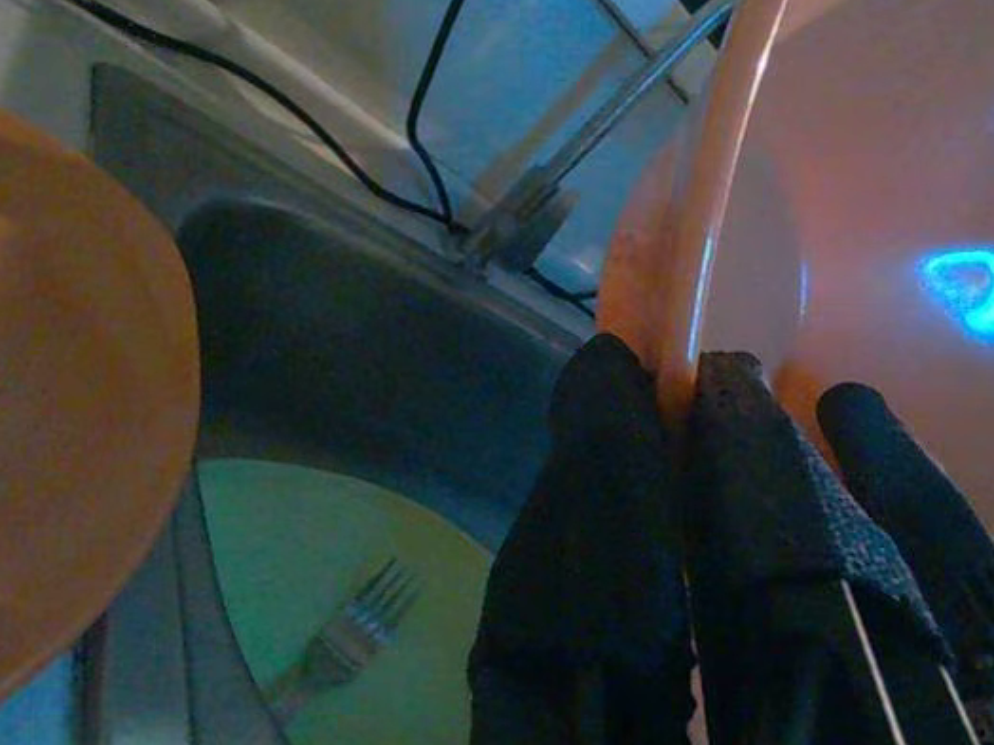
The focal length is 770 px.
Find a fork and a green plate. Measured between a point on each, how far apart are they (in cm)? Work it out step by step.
Fork: at (355, 626), depth ≈ 37.2 cm
Green plate: at (420, 672), depth ≈ 37.6 cm
Gap across the image ≈ 3.9 cm
Depth gap = 37.6 - 37.2 = 0.4 cm
Total distance = √(gap across the image² + depth gap²) = √(3.9² + 0.4²) = 3.9 cm
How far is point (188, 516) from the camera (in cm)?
20.8
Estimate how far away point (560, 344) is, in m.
0.577
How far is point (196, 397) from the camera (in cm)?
22.2
